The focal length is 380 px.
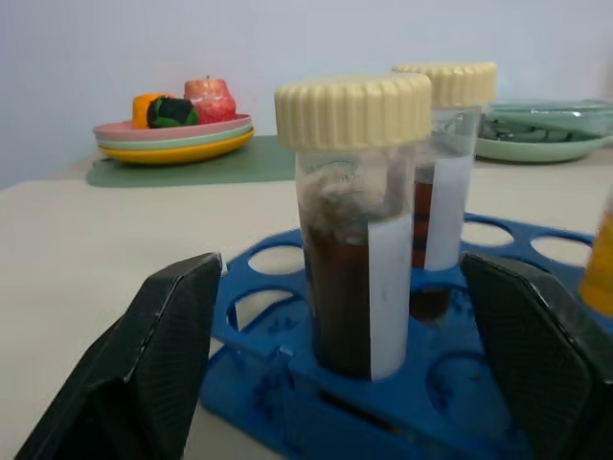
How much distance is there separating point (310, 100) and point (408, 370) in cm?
7.1

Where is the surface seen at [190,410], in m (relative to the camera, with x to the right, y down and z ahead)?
(-0.023, 0.036, 0.076)

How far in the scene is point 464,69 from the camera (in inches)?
4.47

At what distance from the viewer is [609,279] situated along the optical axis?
0.374 ft

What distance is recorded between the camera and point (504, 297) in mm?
79

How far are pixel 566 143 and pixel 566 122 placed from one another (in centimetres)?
2.8

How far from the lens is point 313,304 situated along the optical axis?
0.097 metres

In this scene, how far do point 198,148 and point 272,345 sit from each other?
0.362m

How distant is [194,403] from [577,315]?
7.4 centimetres

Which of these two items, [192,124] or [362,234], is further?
[192,124]

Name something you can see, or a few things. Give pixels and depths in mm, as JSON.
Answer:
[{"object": "orange tube", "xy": [600, 273], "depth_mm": 115}]

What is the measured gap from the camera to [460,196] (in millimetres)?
130

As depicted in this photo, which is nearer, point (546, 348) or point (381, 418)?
point (546, 348)

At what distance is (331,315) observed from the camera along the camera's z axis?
93mm

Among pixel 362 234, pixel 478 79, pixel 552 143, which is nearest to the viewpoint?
pixel 362 234

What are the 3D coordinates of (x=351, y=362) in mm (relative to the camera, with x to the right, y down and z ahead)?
(12, 33, 95)

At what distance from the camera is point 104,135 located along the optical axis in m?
0.432

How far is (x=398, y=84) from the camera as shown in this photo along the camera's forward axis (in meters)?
0.073
